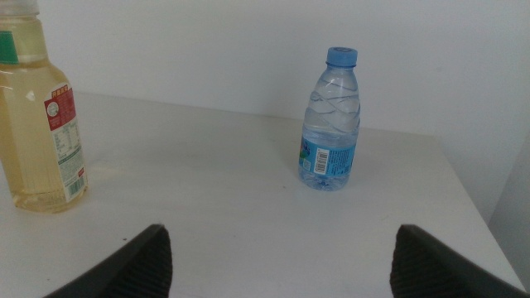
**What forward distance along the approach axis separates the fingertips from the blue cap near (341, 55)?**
29.2 cm

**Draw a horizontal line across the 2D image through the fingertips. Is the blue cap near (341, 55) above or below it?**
Above

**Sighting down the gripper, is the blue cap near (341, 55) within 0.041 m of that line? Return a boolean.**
False

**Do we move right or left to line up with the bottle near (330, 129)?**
Right

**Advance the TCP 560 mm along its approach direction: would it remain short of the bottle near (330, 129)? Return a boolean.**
False

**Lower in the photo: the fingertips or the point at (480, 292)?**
The point at (480, 292)

